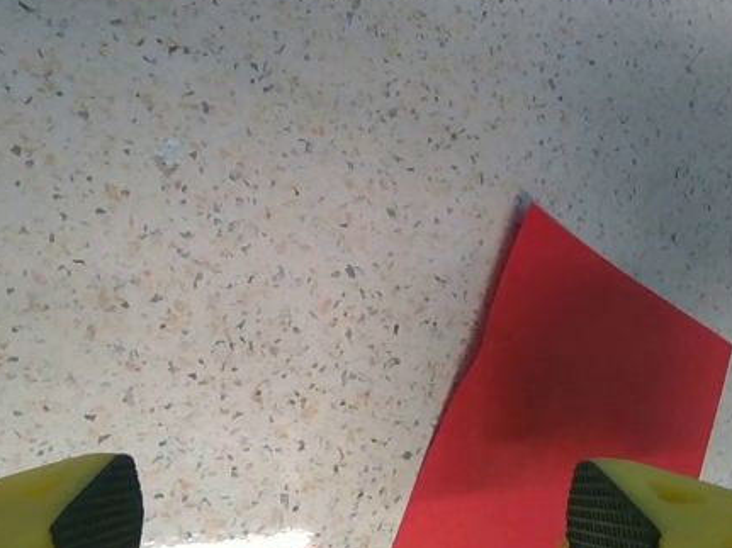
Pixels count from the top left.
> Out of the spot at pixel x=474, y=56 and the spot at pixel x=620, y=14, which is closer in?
spot at pixel x=474, y=56
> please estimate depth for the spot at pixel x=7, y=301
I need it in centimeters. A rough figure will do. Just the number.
17
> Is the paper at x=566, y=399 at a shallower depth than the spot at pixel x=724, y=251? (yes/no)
Yes
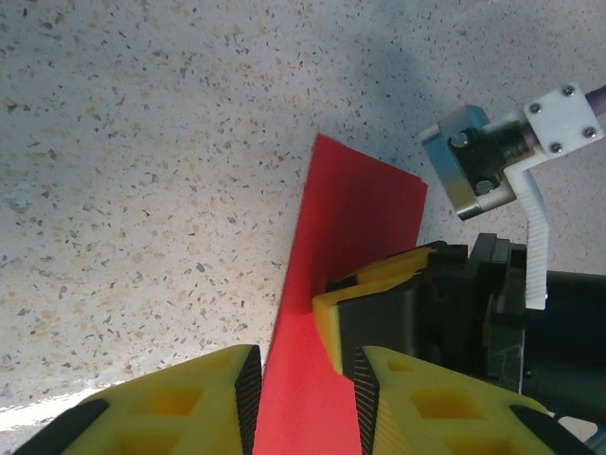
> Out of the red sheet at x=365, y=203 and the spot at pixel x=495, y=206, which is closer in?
spot at pixel x=495, y=206
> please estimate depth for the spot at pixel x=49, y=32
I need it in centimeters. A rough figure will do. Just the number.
13
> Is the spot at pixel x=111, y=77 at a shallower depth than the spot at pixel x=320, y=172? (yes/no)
Yes
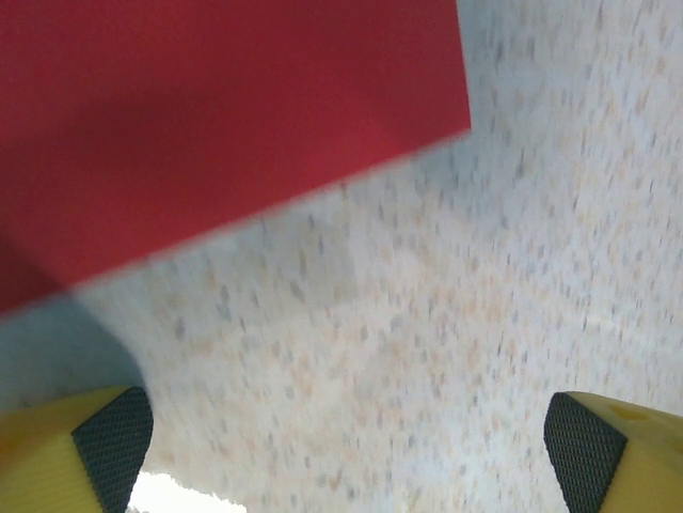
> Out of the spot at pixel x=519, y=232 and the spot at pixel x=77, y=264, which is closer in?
spot at pixel x=77, y=264
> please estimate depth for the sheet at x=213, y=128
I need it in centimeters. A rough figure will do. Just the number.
9
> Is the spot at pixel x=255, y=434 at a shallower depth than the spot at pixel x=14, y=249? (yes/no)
No
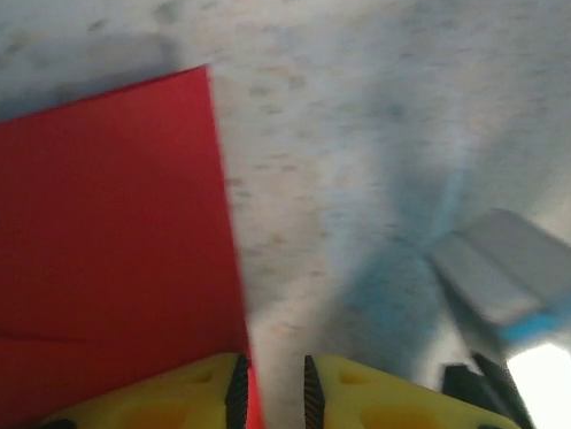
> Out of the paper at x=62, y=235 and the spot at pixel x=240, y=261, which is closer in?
paper at x=62, y=235
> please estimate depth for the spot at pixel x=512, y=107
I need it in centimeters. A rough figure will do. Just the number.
19
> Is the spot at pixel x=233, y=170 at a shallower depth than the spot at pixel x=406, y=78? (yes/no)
Yes
